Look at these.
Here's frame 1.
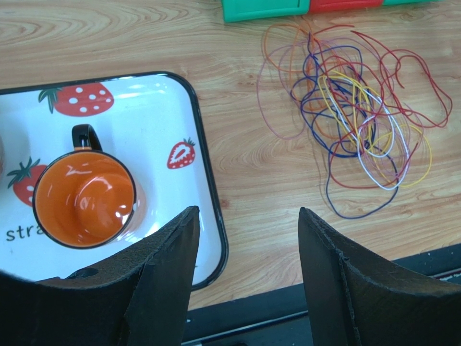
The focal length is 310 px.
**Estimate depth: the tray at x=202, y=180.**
The depth is 384 mm.

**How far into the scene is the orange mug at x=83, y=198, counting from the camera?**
The orange mug at x=83, y=198 sits about 358 mm away.

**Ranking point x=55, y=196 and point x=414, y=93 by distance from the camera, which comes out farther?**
That would be point x=414, y=93.

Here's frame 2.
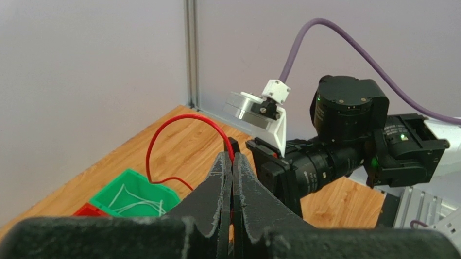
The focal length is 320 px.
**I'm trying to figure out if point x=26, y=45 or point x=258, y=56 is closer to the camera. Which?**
That would be point x=26, y=45.

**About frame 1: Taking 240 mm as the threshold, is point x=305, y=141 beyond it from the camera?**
Yep

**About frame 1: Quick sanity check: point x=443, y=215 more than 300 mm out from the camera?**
Yep

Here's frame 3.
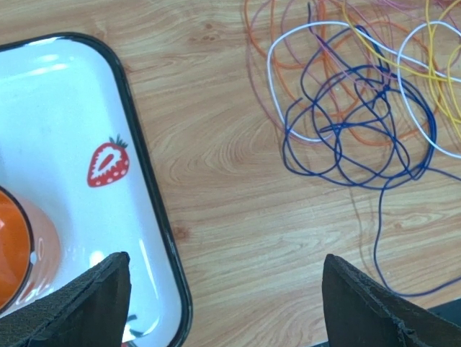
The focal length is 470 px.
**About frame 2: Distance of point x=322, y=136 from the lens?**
Point x=322, y=136 sits about 351 mm away.

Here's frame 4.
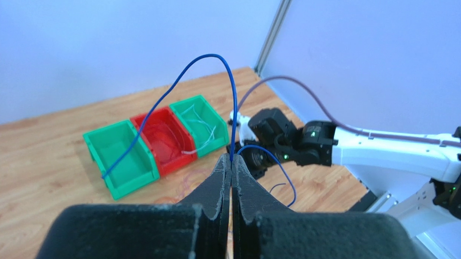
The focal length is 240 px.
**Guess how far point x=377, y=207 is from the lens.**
Looks like 793 mm.

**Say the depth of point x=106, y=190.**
Point x=106, y=190 sits about 615 mm away.

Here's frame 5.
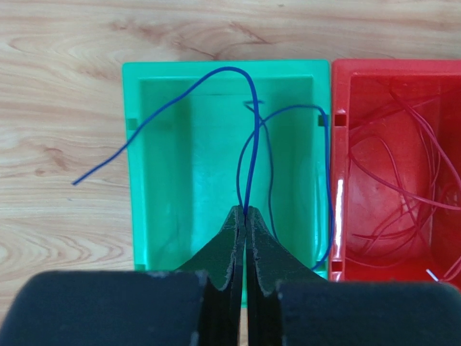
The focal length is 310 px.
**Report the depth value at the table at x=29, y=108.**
About 268 mm from the camera.

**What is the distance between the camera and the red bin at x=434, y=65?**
Roughly 173 mm.

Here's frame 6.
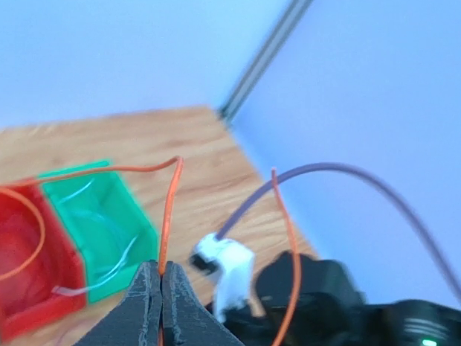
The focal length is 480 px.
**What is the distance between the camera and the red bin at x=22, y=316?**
Maybe 527 mm.

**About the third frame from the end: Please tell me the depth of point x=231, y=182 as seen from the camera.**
Somewhere near 102 mm.

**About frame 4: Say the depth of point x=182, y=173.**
About 697 mm.

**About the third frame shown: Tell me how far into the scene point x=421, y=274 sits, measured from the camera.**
About 394 mm from the camera.

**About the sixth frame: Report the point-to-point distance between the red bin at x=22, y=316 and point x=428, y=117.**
About 670 mm apart.

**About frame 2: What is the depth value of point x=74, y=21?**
About 659 mm.

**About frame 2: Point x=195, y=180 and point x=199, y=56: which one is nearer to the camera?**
Looks like point x=195, y=180.

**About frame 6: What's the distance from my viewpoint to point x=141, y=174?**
Around 832 mm.

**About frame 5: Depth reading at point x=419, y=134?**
The camera is 249 mm from point x=419, y=134.

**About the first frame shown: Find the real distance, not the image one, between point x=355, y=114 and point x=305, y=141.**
It comes to 85 mm.

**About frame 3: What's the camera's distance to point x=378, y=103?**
Estimated at 416 mm.

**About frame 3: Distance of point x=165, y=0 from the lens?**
Estimated at 406 mm.

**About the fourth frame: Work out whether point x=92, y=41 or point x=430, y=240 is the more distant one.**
point x=430, y=240

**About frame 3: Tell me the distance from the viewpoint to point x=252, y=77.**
About 404 mm.

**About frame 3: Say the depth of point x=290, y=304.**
Close to 374 mm.

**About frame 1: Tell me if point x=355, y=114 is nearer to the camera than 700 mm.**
Yep

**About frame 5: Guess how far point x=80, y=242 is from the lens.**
279 mm or so.

